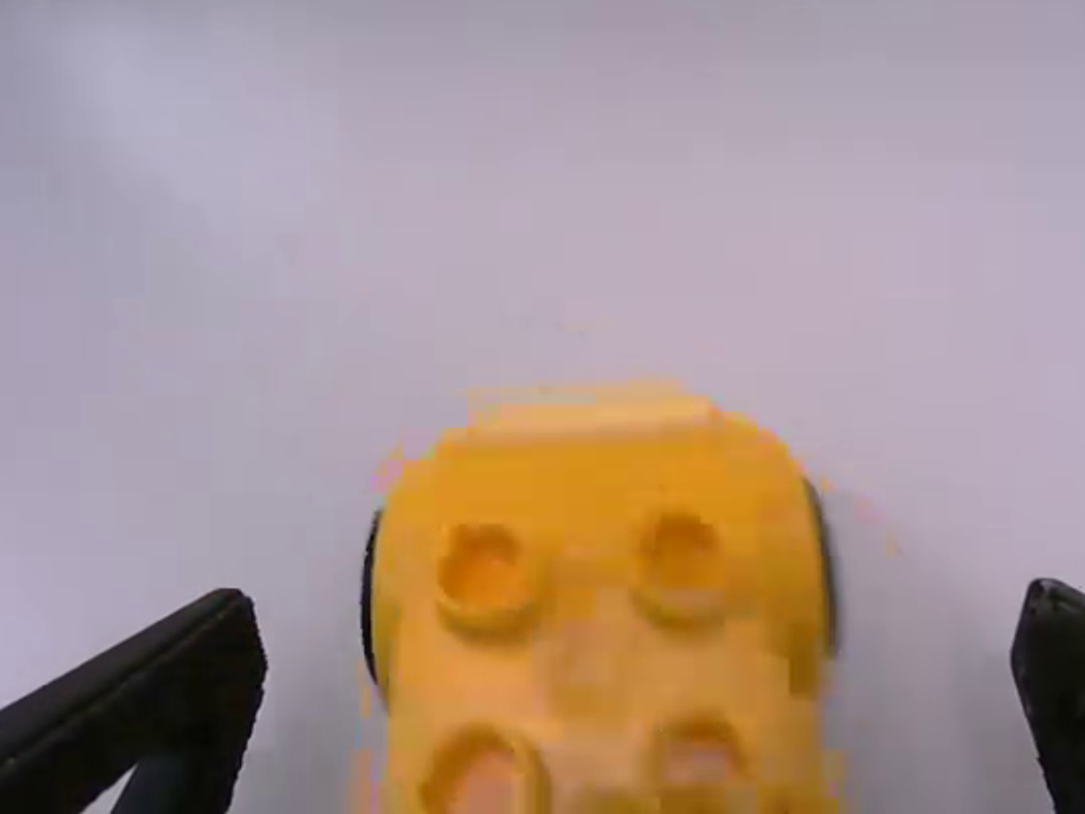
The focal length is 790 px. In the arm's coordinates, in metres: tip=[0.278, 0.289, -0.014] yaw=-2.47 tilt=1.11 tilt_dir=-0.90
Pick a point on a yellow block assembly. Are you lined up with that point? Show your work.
Yellow block assembly: at (598, 587)
Going straight down, the gripper lands at: (636, 629)
Offset right in the picture ~ -0.003 m
Offset up in the picture ~ -0.001 m
Picture right, in the arm's axes = (cos(yaw), sin(yaw)) = (cos(-2.47), sin(-2.47)) = (-0.783, -0.622)
Picture up, in the arm's axes = (-sin(yaw), cos(yaw)) = (0.622, -0.783)
Move = offset right * picture right + offset up * picture up = -0.003 * (-0.783, -0.622) + (-0.001) * (0.622, -0.783) = (0.002, 0.003) m
Goal = tip + move = (0.278, 0.289) + (0.002, 0.003) = (0.280, 0.292) m
Distance to move = sqrt(0.002**2 + 0.003**2) = 0.004 m
Lined up (within 0.02 m)? 0.004 < 0.02, so yes
